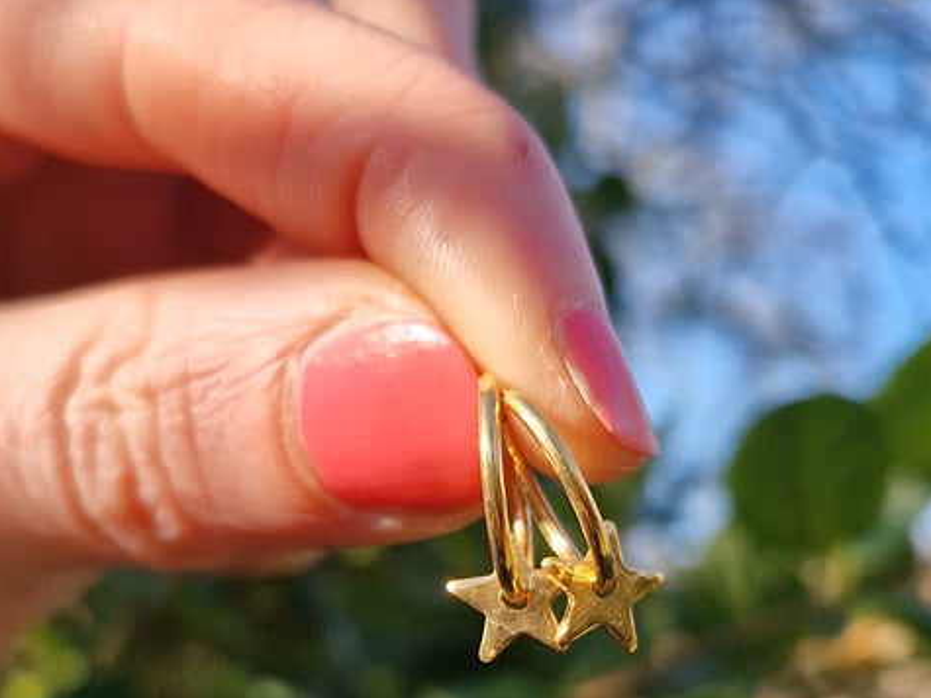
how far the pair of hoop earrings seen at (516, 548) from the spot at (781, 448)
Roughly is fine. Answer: 6 centimeters
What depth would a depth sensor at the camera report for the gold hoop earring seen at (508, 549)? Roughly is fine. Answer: 13 centimeters
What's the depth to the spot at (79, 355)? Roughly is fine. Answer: 15 centimeters
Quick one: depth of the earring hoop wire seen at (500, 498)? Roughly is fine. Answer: 13 centimeters
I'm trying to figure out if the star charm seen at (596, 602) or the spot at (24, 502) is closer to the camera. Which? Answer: the star charm seen at (596, 602)
